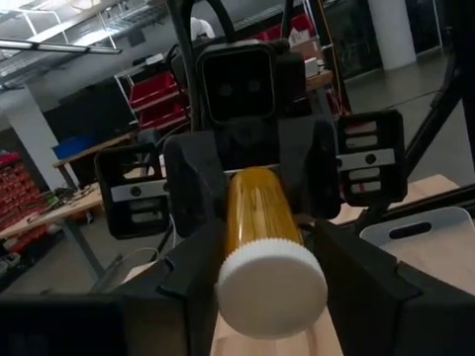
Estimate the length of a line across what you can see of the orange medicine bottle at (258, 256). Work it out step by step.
Actual size ≈ 2.2 cm
Endpoints: (218, 275), (301, 237)
Size in the image = √((301 − 218)² + (275 − 237)²) = 91 px
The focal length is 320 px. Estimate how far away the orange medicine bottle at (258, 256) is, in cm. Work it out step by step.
Depth = focal length × actual size ÷ size in the image = 320 × 2.2 ÷ 91 = 7.7 cm
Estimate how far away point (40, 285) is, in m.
3.17
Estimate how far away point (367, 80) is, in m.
5.11
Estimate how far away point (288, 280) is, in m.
0.07
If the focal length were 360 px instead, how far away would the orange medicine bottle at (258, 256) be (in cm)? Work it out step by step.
Depth = focal length × actual size ÷ size in the image = 360 × 2.2 ÷ 91 = 8.7 cm
